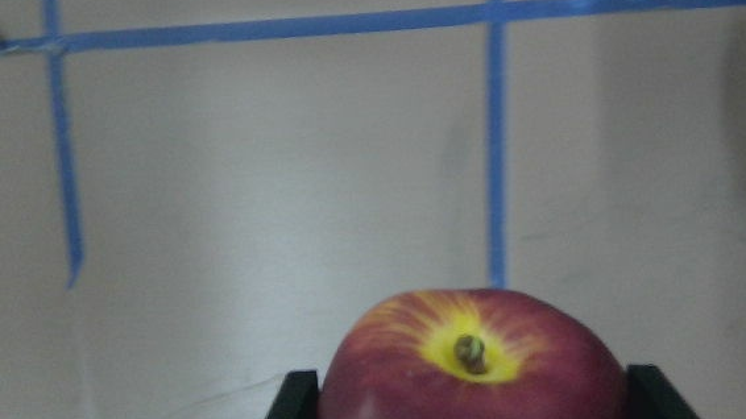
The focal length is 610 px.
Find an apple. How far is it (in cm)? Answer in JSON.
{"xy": [472, 386], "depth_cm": 12.1}
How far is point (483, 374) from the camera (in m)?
0.12
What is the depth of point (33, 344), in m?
0.36
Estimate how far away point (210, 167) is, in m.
0.34
